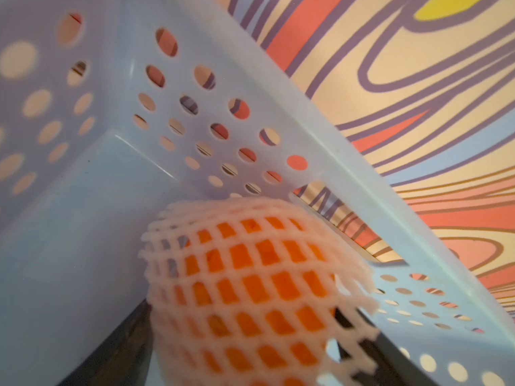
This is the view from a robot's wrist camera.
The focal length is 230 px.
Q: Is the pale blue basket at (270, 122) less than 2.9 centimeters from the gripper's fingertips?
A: Nope.
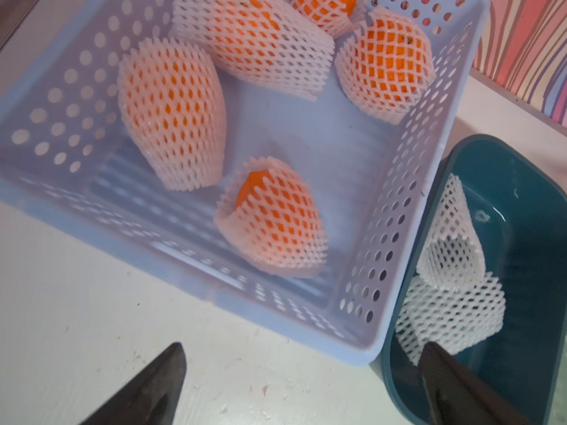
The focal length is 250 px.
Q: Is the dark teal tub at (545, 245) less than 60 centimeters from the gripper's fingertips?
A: Yep.
